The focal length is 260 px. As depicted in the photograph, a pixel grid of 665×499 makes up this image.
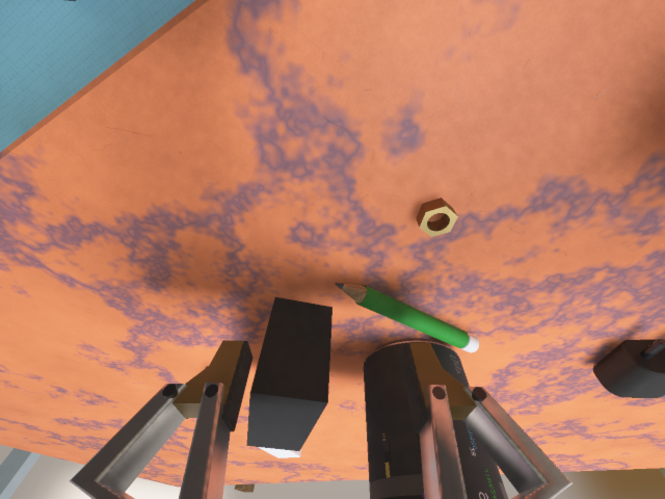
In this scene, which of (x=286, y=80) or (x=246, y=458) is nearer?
(x=286, y=80)

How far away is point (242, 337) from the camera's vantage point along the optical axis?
0.176 m

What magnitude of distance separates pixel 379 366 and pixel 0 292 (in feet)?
0.755

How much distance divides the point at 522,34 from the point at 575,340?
0.585 feet

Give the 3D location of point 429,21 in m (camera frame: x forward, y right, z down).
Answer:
(0.070, 0.026, -0.061)

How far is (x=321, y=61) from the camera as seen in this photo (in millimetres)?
77

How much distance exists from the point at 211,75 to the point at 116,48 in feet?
3.738

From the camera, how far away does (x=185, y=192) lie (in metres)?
0.107

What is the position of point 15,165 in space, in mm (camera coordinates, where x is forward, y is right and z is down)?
(102, -123, -32)

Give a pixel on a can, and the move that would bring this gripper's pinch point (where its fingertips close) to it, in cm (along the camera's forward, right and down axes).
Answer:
[400,438], offset (1.1, 3.6, 4.8)

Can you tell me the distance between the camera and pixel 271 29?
72 millimetres

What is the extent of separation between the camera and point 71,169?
10.2 cm

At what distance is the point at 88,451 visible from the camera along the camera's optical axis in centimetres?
41.0

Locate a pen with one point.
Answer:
(409, 316)

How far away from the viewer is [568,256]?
120 mm

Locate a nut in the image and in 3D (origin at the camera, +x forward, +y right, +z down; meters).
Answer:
(440, 224), at (0.108, 0.044, -0.011)

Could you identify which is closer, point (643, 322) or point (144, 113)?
point (144, 113)

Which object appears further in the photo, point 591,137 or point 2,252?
point 2,252

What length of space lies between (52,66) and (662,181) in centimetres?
141.5

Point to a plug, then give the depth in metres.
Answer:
[634, 369], 0.151 metres

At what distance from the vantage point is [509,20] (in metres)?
0.069

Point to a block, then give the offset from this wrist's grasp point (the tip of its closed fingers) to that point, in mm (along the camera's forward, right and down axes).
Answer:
(291, 375), offset (-1, -16, 11)
